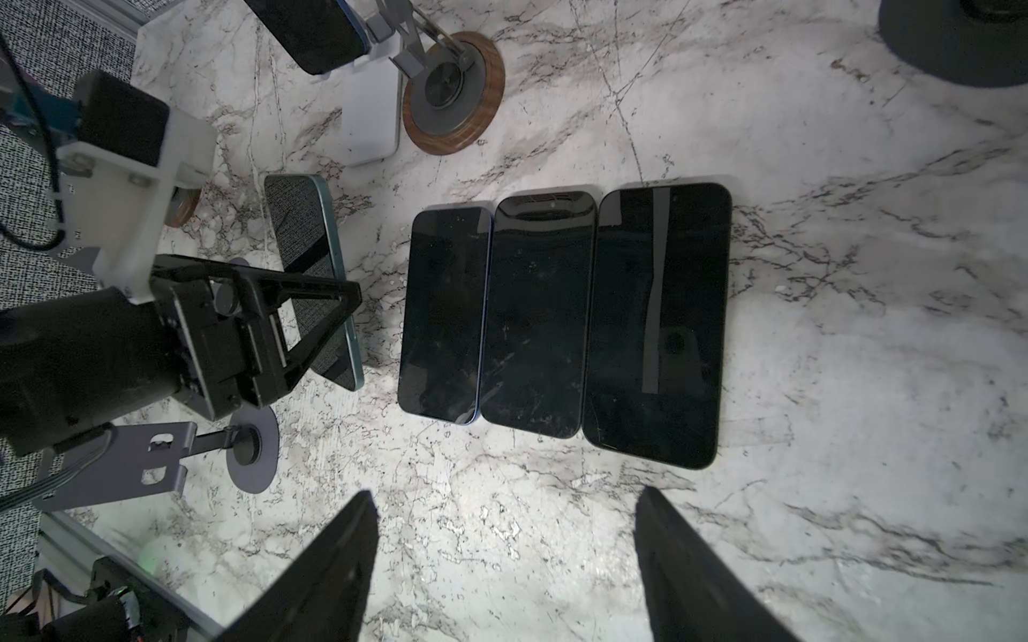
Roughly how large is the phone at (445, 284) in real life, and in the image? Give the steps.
Real size ≈ 14.6 cm
Opposite edges: (435, 418), (452, 208)
Apparent size = √((452 - 435)² + (418 - 208)²) = 211 px
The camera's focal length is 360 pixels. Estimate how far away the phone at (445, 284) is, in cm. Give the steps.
Distance from the camera = focal length × real size / apparent size = 360 × 14.6 / 211 = 24.9 cm
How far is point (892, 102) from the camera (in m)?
0.176
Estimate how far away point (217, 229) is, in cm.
42.1
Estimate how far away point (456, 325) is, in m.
0.260
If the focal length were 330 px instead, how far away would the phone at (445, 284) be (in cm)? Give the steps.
Distance from the camera = focal length × real size / apparent size = 330 × 14.6 / 211 = 22.8 cm
